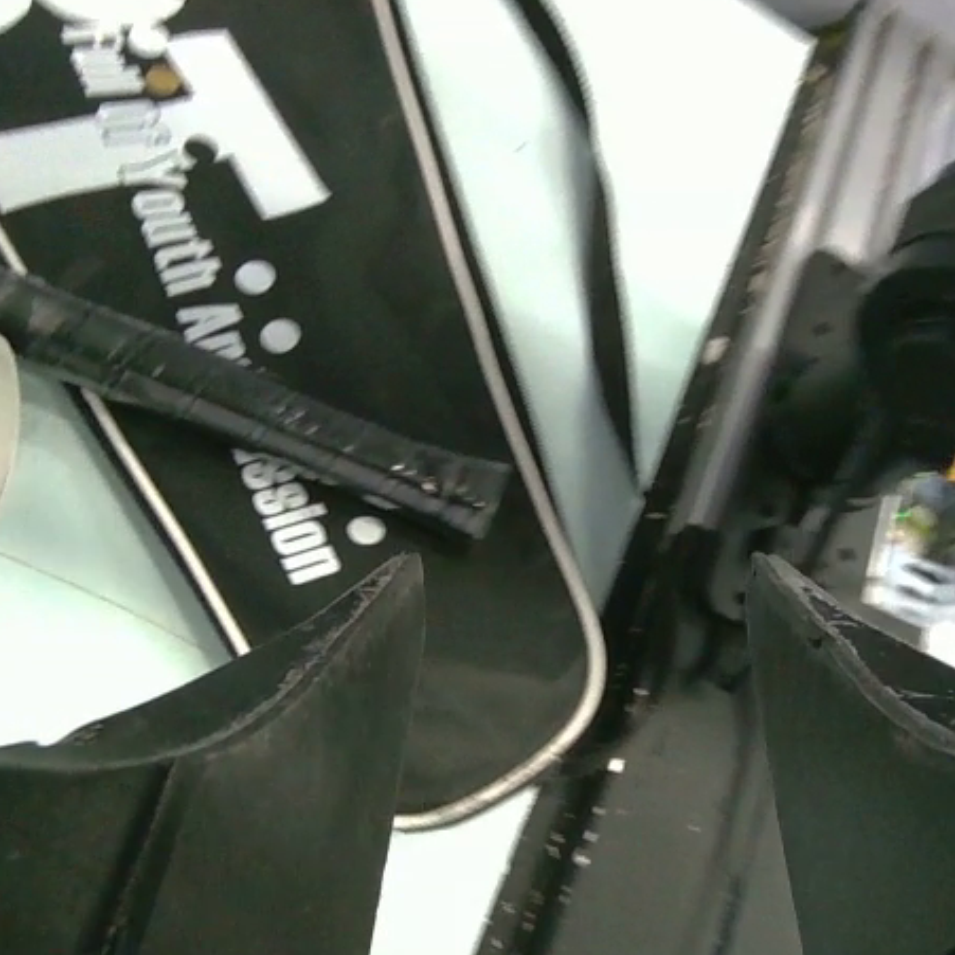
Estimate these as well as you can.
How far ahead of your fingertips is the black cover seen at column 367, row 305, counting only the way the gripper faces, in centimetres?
16.4 cm or so.
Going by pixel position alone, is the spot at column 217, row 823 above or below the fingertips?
The spot at column 217, row 823 appears below the fingertips in the shot.
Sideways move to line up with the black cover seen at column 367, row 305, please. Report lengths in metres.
About 0.083 m left.
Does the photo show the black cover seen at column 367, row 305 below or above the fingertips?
The black cover seen at column 367, row 305 appears above the fingertips in the photo.
